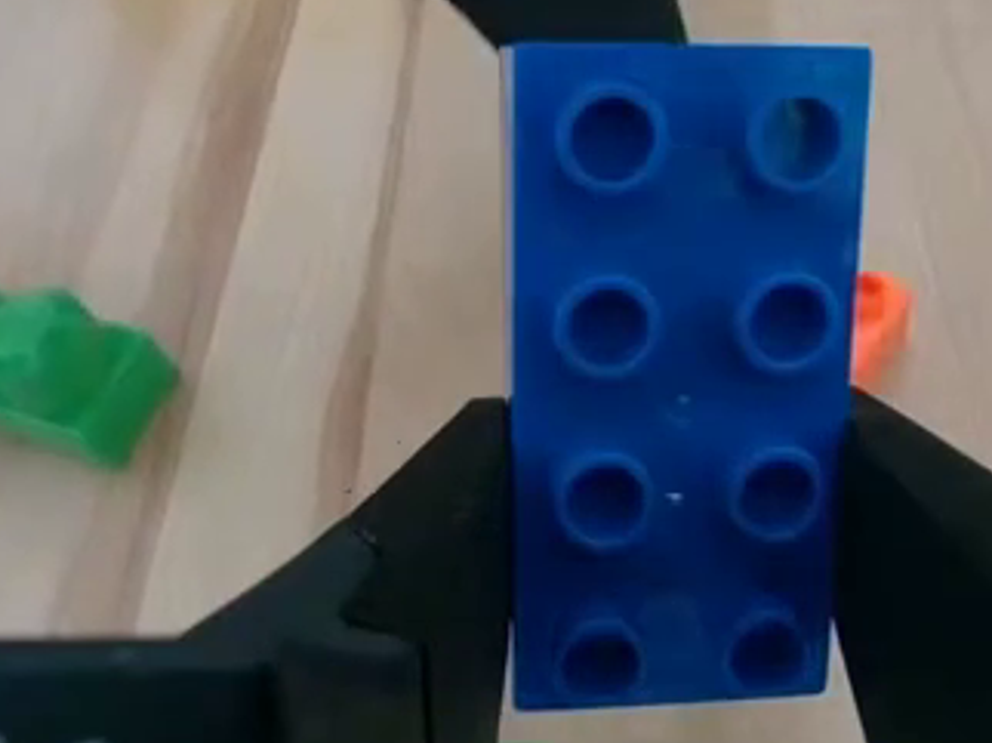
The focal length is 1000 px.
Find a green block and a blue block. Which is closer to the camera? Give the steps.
Green block: at (38, 371), depth ~ 22.4 cm
Blue block: at (682, 146), depth ~ 8.5 cm
Compare the depths: 8.5 < 22.4
Answer: blue block
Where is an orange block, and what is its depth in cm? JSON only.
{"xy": [879, 334], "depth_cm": 20.7}
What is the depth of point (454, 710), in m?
0.072
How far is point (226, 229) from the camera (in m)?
0.286
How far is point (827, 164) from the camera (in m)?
0.086
